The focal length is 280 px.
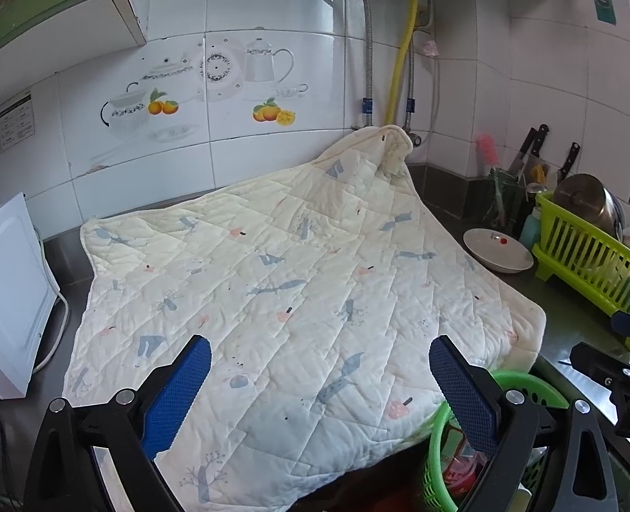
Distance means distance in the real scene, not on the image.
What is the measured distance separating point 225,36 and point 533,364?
2.747 ft

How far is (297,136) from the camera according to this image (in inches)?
23.96

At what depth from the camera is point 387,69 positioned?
60.0 cm

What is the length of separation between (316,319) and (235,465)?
23.8cm

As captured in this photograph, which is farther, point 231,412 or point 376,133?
point 376,133

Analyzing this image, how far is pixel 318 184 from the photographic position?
0.608 meters

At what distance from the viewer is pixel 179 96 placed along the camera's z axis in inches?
17.55

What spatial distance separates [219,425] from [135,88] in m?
0.593

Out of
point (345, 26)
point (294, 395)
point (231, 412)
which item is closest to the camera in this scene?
point (231, 412)

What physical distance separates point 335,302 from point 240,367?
18.1cm

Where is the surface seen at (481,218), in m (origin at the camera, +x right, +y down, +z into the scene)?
(0.506, -0.116, 0.737)

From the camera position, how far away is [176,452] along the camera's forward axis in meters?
0.217

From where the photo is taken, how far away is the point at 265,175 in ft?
1.933

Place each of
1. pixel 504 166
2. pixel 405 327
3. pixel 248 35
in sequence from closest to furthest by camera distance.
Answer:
pixel 405 327 → pixel 248 35 → pixel 504 166

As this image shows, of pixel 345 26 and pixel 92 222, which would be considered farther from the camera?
pixel 345 26

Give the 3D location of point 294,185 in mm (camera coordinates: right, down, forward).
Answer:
(-46, -160, 620)

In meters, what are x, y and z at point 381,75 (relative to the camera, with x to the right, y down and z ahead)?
(0.171, -0.473, 0.604)

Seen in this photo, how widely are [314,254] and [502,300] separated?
1.234 ft

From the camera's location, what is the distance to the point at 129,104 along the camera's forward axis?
1.316ft

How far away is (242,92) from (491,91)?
0.693 m

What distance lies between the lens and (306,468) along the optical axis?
0.223m

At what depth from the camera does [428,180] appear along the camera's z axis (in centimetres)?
80.8

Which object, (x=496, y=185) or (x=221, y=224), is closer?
(x=221, y=224)
